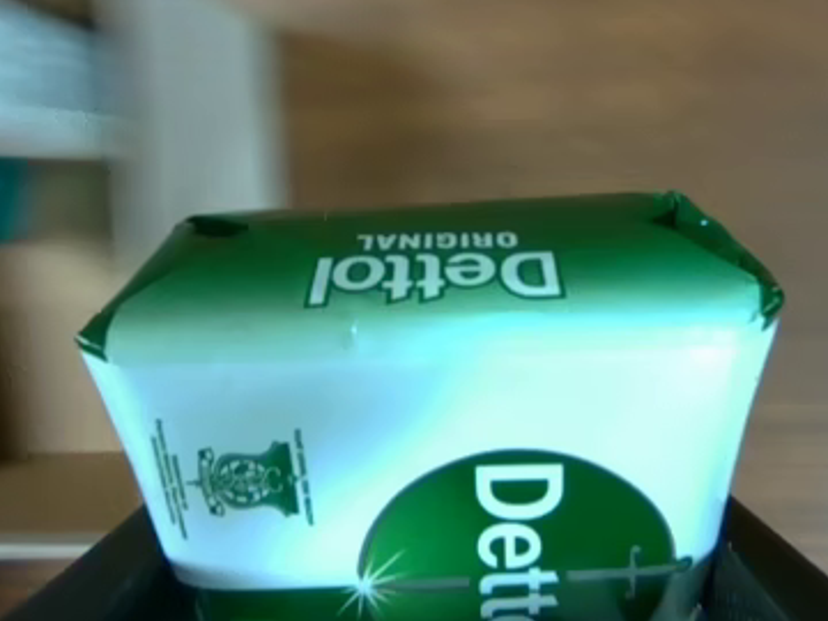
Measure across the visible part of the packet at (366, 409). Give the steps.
True size ≈ 5.2 cm
Edges: (109, 409), (748, 409)
Apparent size = 748 − 109 = 639 px
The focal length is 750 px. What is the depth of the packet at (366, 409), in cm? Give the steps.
Depth = focal length × true size / apparent size = 750 × 5.2 / 639 = 6.1 cm
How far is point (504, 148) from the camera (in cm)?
30.5
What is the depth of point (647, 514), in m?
0.063
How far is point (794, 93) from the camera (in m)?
0.287
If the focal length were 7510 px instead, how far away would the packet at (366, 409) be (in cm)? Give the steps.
Depth = focal length × true size / apparent size = 7510 × 5.2 / 639 = 61.1 cm
